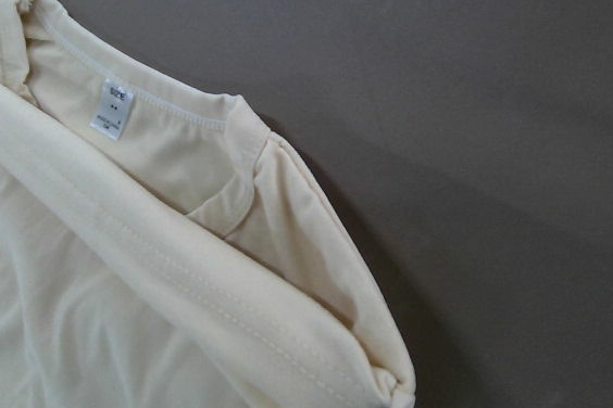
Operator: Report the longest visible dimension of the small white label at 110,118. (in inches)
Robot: 1.0 in
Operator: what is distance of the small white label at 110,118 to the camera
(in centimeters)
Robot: 25.4 cm
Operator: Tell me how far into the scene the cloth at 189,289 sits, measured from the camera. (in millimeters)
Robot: 202 mm
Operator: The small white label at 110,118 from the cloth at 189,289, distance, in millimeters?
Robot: 107 mm
